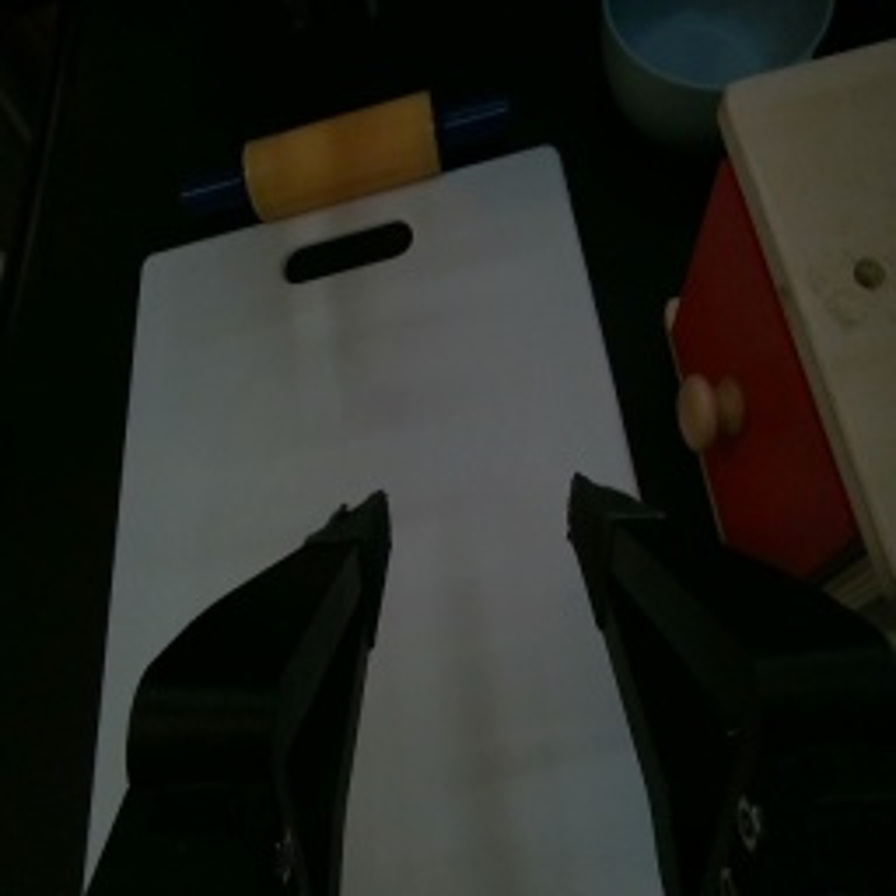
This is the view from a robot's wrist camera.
the yellow cylinder at (386, 145) tip-to-tip length:
4.2 inches
sensor-to-yellow cylinder at (386, 145) distance:
12.1 inches
